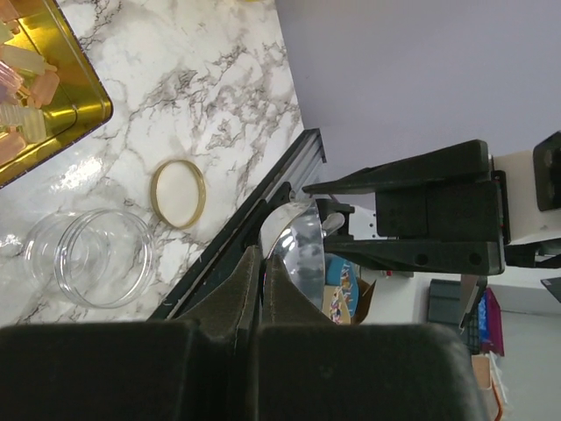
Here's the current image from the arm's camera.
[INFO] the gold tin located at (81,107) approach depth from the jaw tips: 0.177 m.
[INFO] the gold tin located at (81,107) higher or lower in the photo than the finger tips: Higher.
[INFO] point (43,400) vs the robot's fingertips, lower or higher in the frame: Lower.
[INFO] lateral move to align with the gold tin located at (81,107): Left: 0.167 m.
